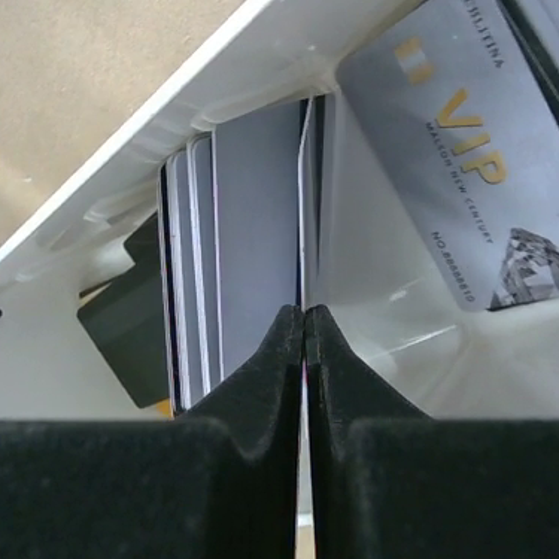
If you measured the grey VIP card near x=443, y=94 with a tape, what would you get along its longest side? Round it.
9 centimeters
how far away is the white-grey card near x=255, y=146 from the grey VIP card near x=443, y=94
Round it.
5 centimeters
What's the depth to the grey VIP card near x=443, y=94? Round it.
16 centimeters
